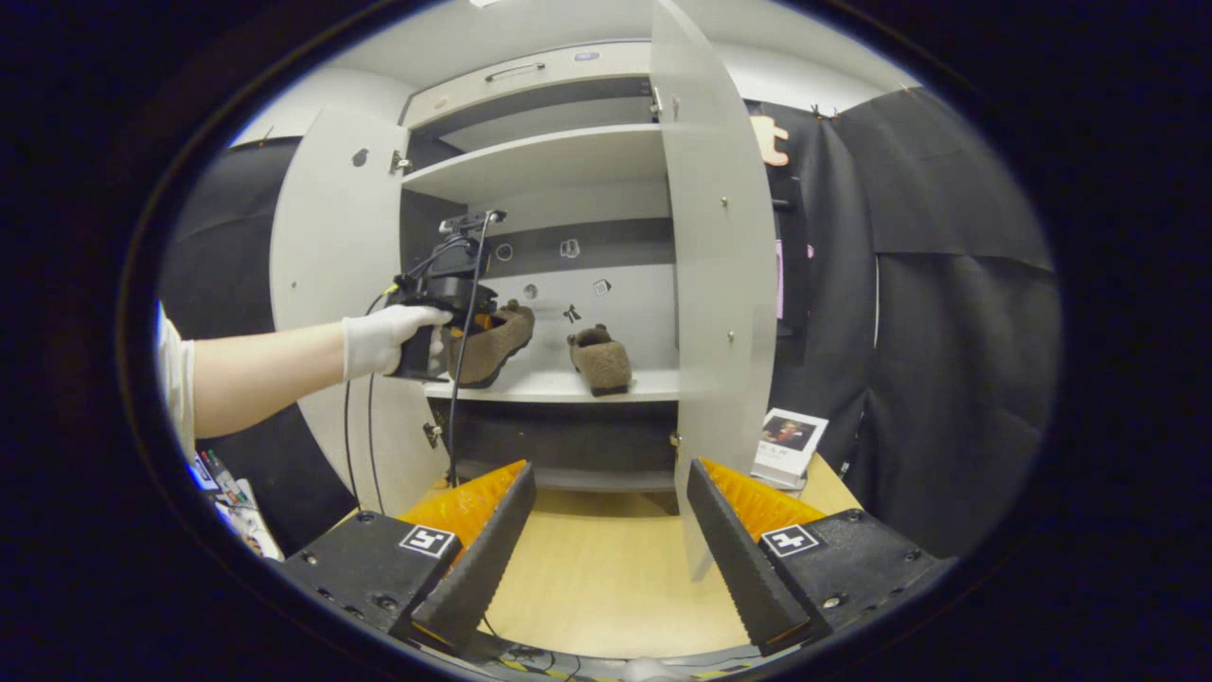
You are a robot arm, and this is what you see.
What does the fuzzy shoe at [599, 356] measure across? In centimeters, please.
Roughly 7.5 centimeters.
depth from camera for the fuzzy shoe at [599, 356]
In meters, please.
Roughly 0.416 meters.
